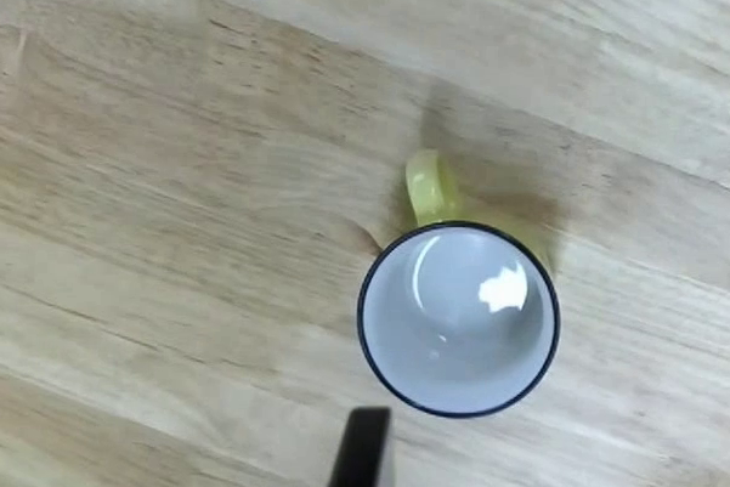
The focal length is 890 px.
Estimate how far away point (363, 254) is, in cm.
50.2
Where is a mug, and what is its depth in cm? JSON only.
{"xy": [457, 299], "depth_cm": 49.1}
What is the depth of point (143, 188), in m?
0.503
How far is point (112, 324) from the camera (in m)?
0.531
